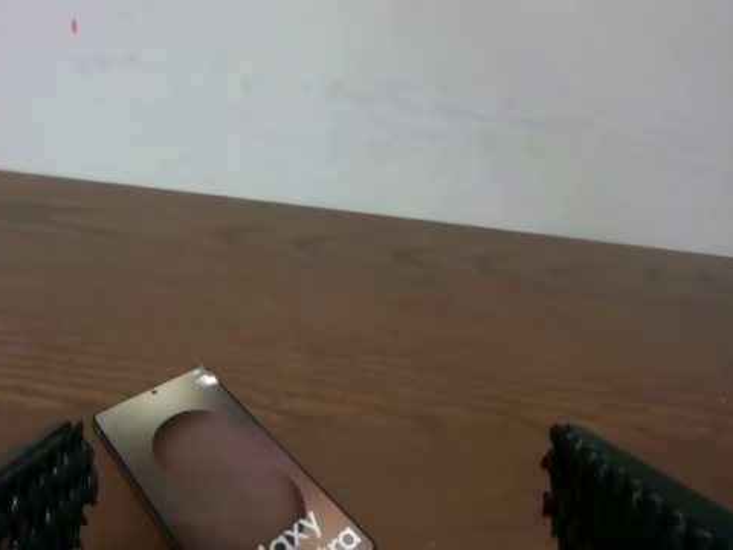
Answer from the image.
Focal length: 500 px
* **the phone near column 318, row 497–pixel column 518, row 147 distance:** 510 millimeters.
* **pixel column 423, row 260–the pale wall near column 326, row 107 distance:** 207 millimeters.
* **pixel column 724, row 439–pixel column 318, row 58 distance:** 507 millimeters.
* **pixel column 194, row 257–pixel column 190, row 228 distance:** 58 millimeters.
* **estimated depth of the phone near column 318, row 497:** 265 millimeters.
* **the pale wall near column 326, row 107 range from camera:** 565 millimeters.
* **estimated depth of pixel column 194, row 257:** 460 millimeters.
